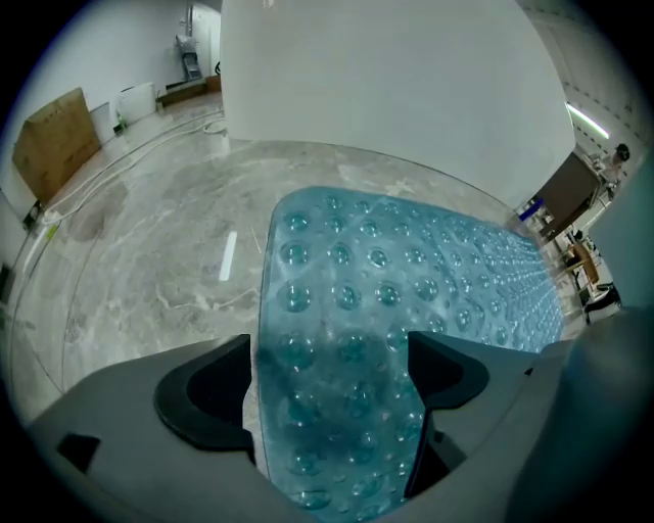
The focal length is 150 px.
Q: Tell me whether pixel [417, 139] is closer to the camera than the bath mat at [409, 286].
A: No
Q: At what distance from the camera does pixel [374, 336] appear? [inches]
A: About 4.8 inches
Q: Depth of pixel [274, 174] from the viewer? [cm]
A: About 21.2 centimeters
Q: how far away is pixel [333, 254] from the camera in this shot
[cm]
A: About 15.5 centimeters
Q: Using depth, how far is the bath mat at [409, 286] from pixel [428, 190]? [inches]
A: About 10.3 inches
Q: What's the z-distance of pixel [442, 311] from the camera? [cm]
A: About 14.5 centimeters
